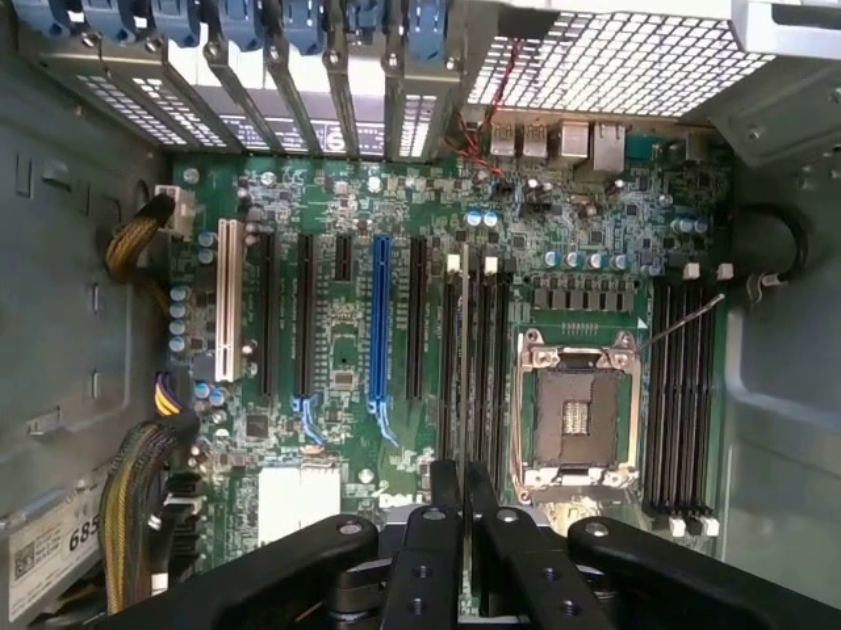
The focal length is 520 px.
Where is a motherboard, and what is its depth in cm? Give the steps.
Pixel: (377, 320)
Opposite edges: (170, 363), (721, 340)
Span in the image = sqrt((721 - 170)**2 + (363 - 340)**2) = 551 px
Physical span ~ 31.9 cm
Depth = focal length * physical span / span in the image = 520 * 31.9 / 551 = 30.1 cm
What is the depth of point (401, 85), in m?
0.19
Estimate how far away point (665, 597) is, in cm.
8.7
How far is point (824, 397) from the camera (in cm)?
24.1
